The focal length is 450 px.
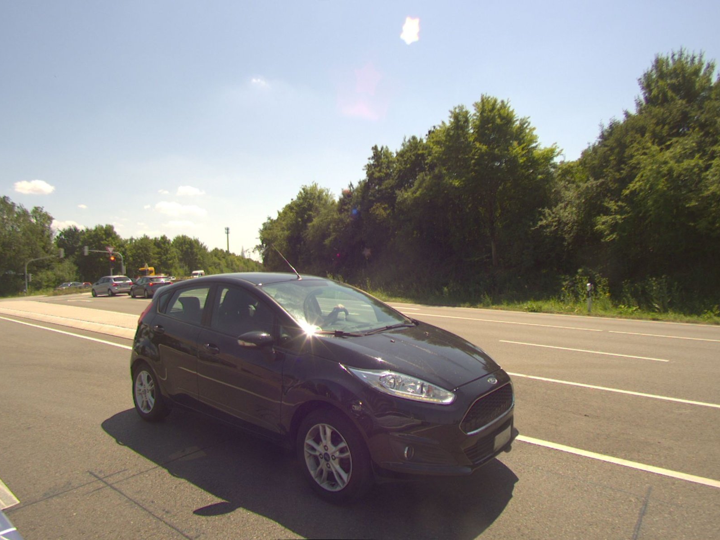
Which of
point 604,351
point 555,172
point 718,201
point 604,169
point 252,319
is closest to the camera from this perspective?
point 252,319

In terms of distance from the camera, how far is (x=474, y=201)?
27995mm

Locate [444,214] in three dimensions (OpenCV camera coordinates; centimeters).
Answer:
(518, -335, 2830)

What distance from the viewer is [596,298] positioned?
2006cm

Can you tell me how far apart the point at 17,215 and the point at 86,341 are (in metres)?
76.3

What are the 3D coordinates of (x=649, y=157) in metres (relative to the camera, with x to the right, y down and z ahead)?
(12.11, -4.61, 19.86)

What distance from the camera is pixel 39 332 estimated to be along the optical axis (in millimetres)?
12285

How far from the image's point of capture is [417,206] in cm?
2796

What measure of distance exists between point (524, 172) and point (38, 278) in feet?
267

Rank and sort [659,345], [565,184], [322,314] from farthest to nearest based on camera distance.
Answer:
[565,184], [659,345], [322,314]

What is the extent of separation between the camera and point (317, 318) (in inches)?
177

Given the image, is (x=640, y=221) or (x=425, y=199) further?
(x=425, y=199)

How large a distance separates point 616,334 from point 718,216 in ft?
28.7

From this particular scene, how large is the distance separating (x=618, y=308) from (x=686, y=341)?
9073mm

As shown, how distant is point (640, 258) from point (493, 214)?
24.8 feet

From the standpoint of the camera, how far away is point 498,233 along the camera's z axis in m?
25.0

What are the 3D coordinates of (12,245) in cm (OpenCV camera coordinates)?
(-5265, -359, 6423)

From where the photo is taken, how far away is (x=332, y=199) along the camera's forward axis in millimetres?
50014

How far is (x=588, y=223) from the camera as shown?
72.5 feet

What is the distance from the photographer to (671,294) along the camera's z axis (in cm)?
1786

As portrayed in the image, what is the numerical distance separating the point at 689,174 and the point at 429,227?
14.7m

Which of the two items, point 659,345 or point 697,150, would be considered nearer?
point 659,345
